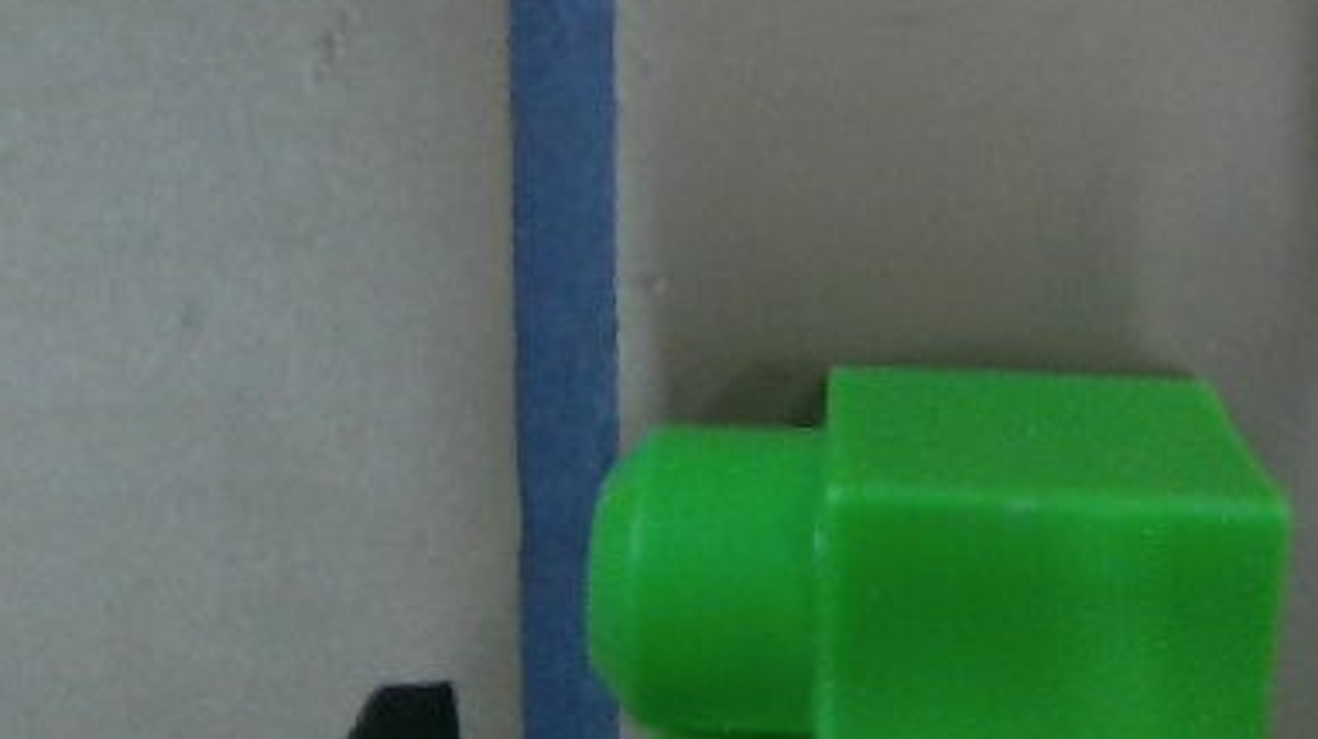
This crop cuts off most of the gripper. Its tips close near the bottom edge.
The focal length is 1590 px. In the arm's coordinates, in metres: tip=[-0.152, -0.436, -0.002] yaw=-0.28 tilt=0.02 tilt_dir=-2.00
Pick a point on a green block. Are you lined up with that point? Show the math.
Green block: pixel (943, 644)
Where the gripper would land: (935, 713)
Error right in the picture ≈ -0.002 m
Error up in the picture ≈ 0.021 m
Picture right, in the arm's axes = (cos(yaw), sin(yaw)) = (cos(-0.28), sin(-0.28)) = (0.961, -0.276)
Picture up, in the arm's axes = (-sin(yaw), cos(yaw)) = (0.276, 0.961)
Move = error right × picture right + error up × picture up = -0.002 × (0.961, -0.276) + 0.021 × (0.276, 0.961) = (0.004, 0.021) m
Goal = tip + move = (-0.152, -0.436) + (0.004, 0.021) = (-0.148, -0.415) m
Length of the move = √(0.004² + 0.021²) = 0.021 m
Lined up (within 0.02 m)? 0.021 ≥ 0.02, so no
